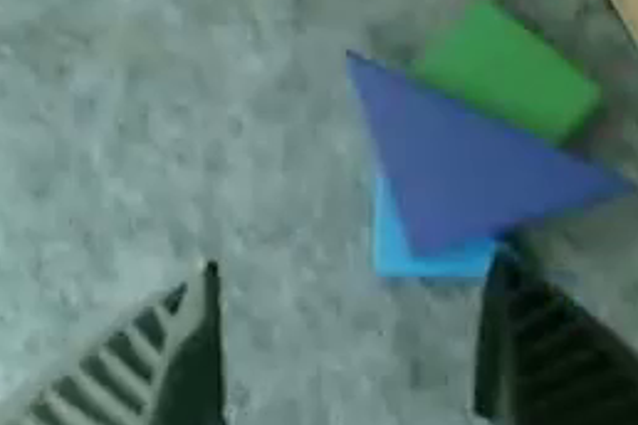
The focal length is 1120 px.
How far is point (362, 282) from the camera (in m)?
0.252
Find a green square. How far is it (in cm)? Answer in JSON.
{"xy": [485, 63], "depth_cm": 24.4}
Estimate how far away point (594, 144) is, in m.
0.243
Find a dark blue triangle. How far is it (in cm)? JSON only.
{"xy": [471, 176], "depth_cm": 23.0}
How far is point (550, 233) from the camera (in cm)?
24.2
